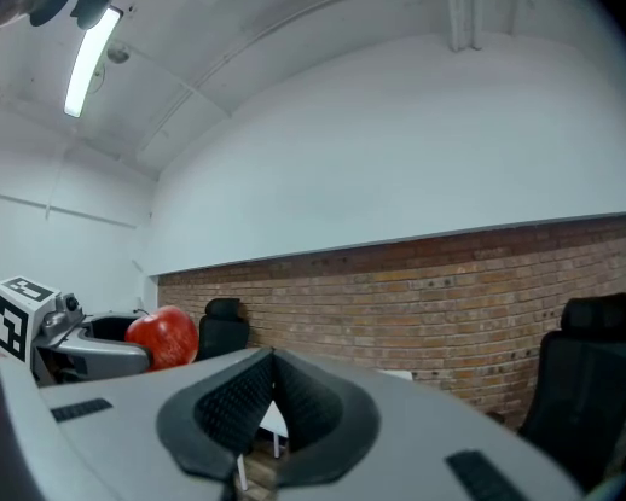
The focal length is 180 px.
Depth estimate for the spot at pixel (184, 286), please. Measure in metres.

1.634 m

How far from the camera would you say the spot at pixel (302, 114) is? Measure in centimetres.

117.4 cm

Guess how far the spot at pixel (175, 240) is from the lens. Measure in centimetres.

159.1 cm

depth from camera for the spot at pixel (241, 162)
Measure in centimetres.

134.1 cm

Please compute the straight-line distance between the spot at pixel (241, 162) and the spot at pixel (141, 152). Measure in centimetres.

188.5 cm

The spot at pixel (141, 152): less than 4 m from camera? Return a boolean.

true

